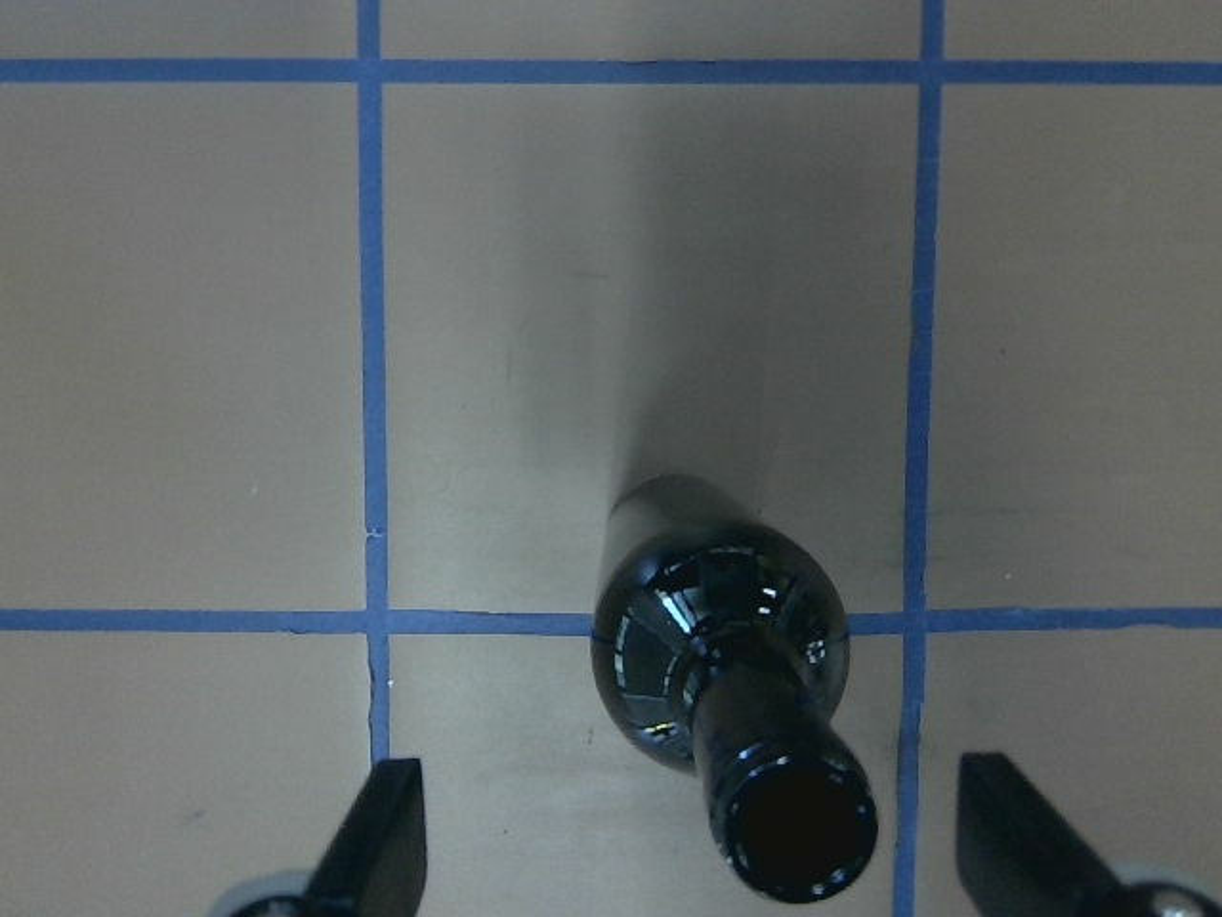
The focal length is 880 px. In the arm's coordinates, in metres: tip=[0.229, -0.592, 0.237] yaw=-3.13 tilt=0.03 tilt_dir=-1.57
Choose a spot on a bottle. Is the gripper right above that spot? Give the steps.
Bottle: pixel (718, 640)
Where the gripper would land: (681, 758)
Offset right in the picture ≈ 0.013 m
Offset up in the picture ≈ 0.008 m
Picture right, in the arm's axes = (cos(yaw), sin(yaw)) = (cos(-3.13), sin(-3.13)) = (-1.000, -0.012)
Picture up, in the arm's axes = (-sin(yaw), cos(yaw)) = (0.012, -1.000)
Move = offset right × picture right + offset up × picture up = 0.013 × (-1.000, -0.012) + 0.008 × (0.012, -1.000) = (-0.013, -0.008) m
New position = tip + move = (0.229, -0.592) + (-0.013, -0.008) = (0.216, -0.600) m
Length of the move = √((-0.013)² + (-0.008)²) = 0.015 m
Lined up (within 0.02 m)? 0.015 < 0.02, so yes
